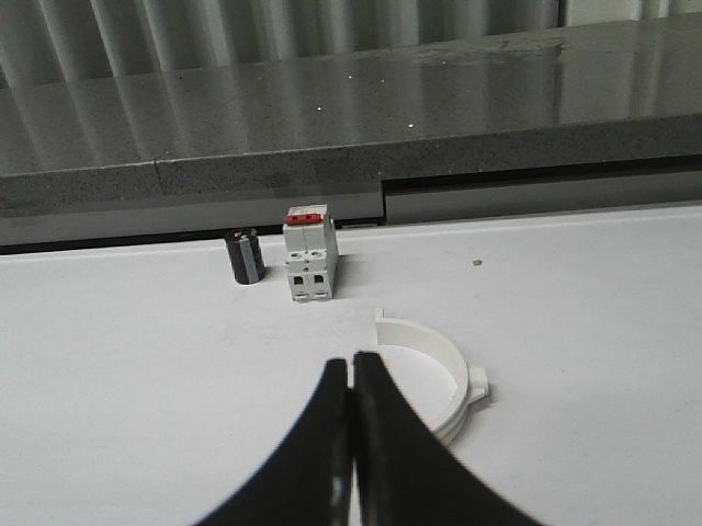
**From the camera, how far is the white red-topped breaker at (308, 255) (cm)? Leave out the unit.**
45.4

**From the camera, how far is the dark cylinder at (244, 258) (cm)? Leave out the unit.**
49.5

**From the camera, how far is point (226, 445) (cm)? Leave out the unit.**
33.9

